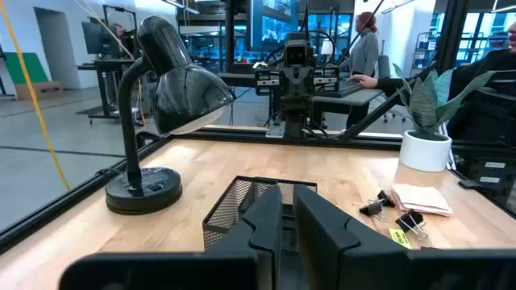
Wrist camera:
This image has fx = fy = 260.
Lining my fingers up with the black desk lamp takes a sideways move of 101 millimetres left.
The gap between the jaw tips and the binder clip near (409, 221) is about 361 millimetres.
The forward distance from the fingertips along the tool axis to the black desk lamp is 250 millimetres.
